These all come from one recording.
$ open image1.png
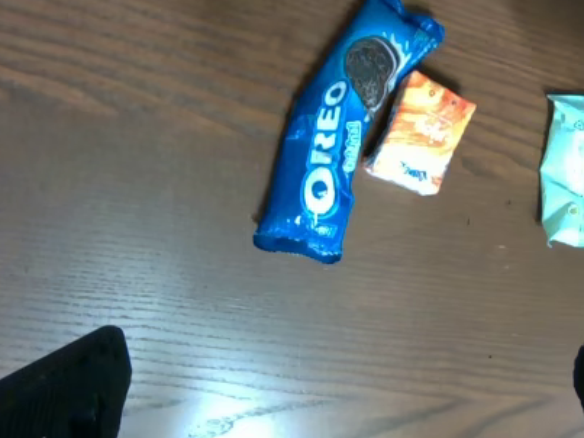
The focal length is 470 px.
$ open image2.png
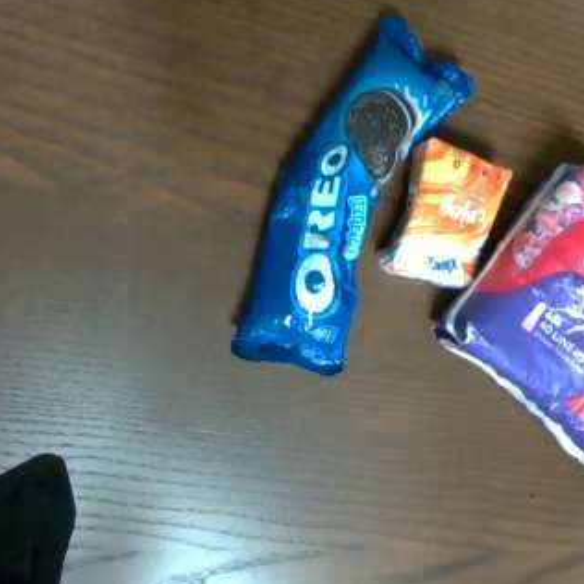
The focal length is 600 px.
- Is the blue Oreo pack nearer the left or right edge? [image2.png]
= right
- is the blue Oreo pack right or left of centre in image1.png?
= right
